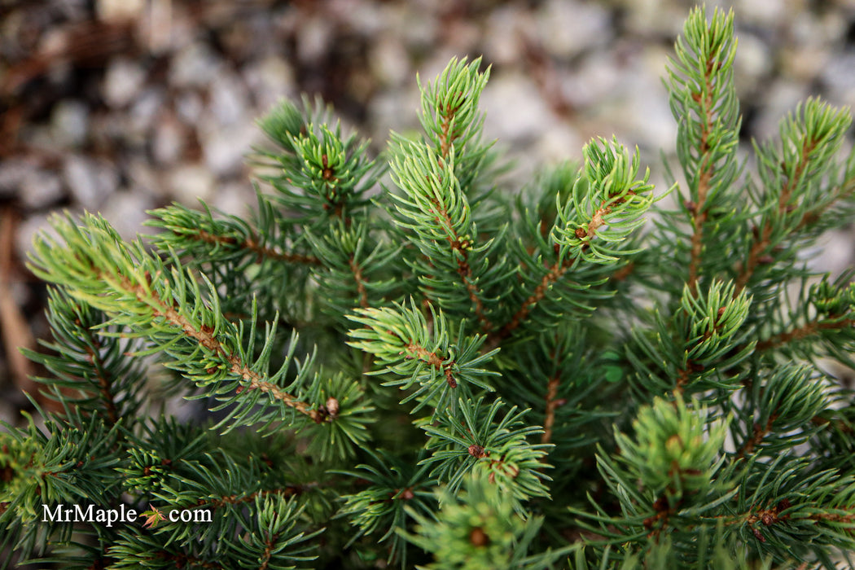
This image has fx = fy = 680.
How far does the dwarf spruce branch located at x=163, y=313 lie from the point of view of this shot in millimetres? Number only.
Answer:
150
